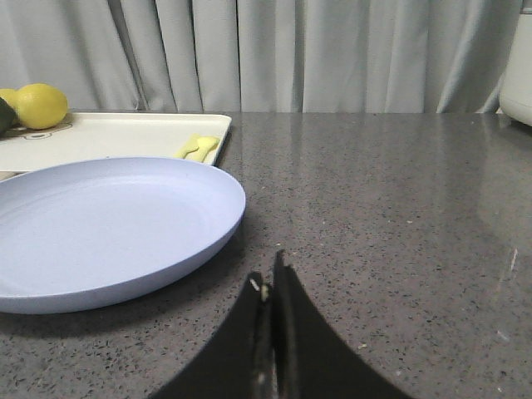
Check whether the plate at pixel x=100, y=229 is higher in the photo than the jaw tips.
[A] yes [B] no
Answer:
A
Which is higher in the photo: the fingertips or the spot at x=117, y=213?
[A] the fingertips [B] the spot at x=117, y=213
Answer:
B
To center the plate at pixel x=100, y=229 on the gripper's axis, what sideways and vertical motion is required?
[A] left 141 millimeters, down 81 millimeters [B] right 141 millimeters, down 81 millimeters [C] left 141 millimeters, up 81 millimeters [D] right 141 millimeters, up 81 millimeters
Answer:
A
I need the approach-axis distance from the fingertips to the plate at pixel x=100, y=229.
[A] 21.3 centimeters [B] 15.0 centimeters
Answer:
A
